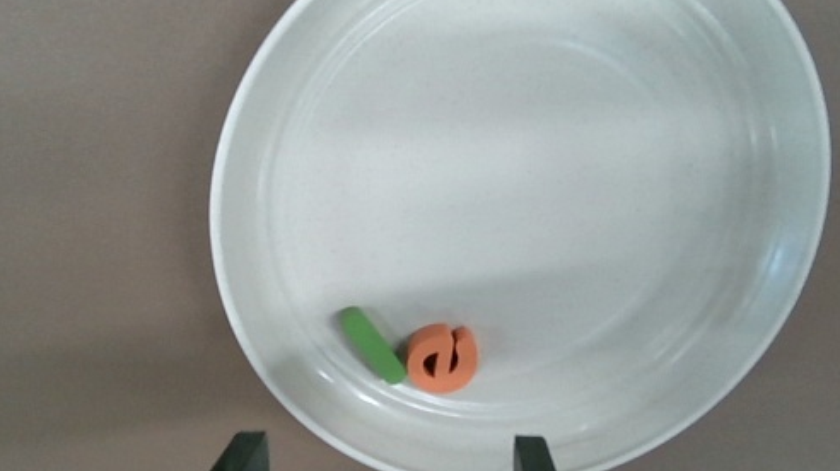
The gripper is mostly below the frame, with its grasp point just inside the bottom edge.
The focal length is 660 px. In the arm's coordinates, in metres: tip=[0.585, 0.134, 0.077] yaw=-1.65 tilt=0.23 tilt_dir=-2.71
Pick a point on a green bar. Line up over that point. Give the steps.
Green bar: pixel (367, 340)
Where the gripper would land: (381, 337)
Gap right in the image ~ -0.005 m
Gap up in the image ~ 0.000 m
Image right, in the arm's axes = (cos(yaw), sin(yaw)) = (cos(-1.65), sin(-1.65)) = (-0.079, -0.997)
Image up, in the arm's axes = (-sin(yaw), cos(yaw)) = (0.997, -0.079)
Move = gap right * image right + gap up * image up = -0.005 * (-0.079, -0.997) + 0.000 * (0.997, -0.079) = (0.000, 0.005) m
Target = tip + move = (0.585, 0.134) + (0.000, 0.005) = (0.585, 0.139) m
Distance to move = sqrt(0.000**2 + 0.005**2) = 0.005 m
Already lined up (within 0.02 m)? 0.005 < 0.02, so yes
